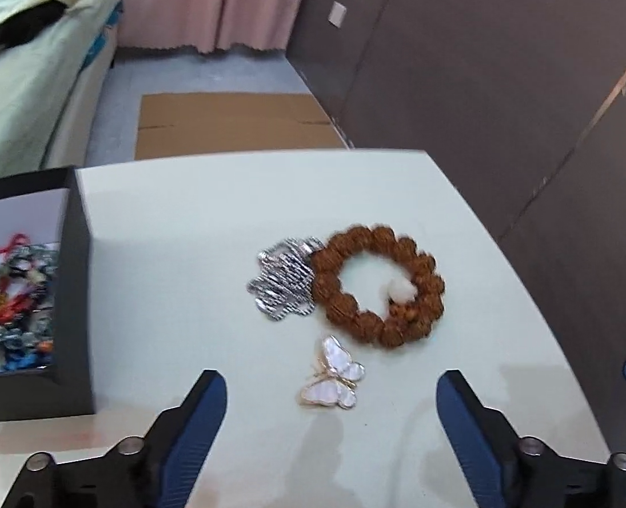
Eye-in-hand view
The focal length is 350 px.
Query: i need the depth for the point at x=604, y=282
[A] 17.3 inches
[B] 10.3 inches
[C] 48.9 inches
[D] 29.1 inches
Result: [A] 17.3 inches
Query: how far away is the point at x=80, y=86 from the camera in this shot
[A] 24.2 inches
[B] 11.5 inches
Result: [A] 24.2 inches
Query: What distance is the point at x=371, y=111 from the camera at?
[A] 19.2 inches
[B] 9.4 inches
[C] 39.5 inches
[D] 4.5 inches
Result: [C] 39.5 inches
